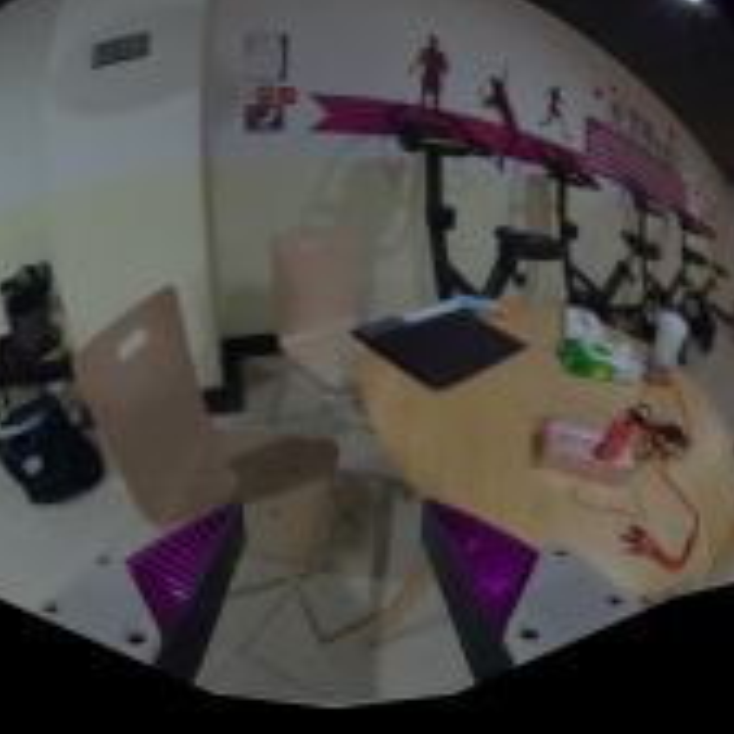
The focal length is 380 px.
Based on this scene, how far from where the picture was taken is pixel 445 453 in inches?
19.95

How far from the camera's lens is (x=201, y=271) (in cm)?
141.0

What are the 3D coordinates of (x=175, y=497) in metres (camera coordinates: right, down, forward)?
(-0.455, 0.318, 0.797)

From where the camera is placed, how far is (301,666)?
0.806 meters

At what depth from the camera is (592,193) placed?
8.276 ft

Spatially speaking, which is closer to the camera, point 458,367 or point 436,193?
point 458,367

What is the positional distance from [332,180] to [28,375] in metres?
1.903

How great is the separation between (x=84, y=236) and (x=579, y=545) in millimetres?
1745

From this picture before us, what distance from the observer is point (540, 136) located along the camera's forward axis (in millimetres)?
2120

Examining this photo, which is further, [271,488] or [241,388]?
[241,388]

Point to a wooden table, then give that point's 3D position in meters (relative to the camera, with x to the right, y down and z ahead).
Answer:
(492,436), at (0.190, 0.103, 0.543)

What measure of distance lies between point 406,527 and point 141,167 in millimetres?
1674

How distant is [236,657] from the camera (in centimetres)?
79.4

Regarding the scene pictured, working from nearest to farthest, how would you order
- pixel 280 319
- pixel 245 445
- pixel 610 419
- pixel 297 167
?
pixel 610 419 → pixel 245 445 → pixel 280 319 → pixel 297 167

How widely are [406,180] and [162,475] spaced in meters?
1.957

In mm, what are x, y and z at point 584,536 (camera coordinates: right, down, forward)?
(278, 211, 383)

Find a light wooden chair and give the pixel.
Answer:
(162, 401)

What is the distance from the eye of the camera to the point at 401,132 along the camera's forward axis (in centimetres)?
152.6

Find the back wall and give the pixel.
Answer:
[371,32]

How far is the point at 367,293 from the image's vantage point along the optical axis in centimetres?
231.7
